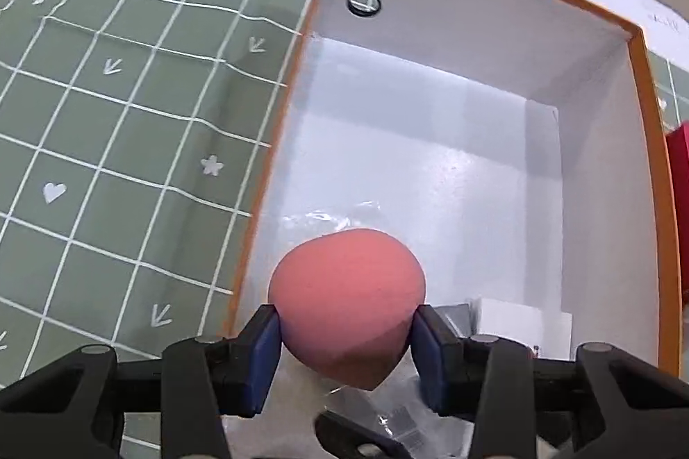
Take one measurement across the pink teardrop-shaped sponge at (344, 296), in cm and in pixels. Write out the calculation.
True span ≈ 4.5 cm
Opposite edges: (316, 371), (370, 229)
Apparent span = √((370 - 316)² + (371 - 229)²) = 152 px
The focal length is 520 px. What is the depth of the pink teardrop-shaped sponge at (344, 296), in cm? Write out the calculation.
Depth = focal length × true span / apparent span = 520 × 4.5 / 152 = 15.4 cm
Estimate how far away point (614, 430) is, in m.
0.06
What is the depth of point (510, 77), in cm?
37.5
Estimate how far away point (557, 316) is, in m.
0.31
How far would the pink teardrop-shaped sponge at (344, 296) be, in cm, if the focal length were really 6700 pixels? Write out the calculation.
Depth = focal length × true span / apparent span = 6700 × 4.5 / 152 = 198.4 cm
